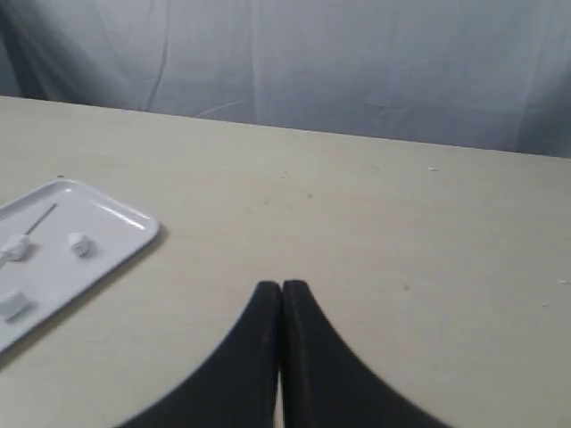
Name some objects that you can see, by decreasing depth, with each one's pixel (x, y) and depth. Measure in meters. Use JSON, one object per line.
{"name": "small white object", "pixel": [79, 243], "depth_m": 0.486}
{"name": "white tray", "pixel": [50, 275], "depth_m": 0.465}

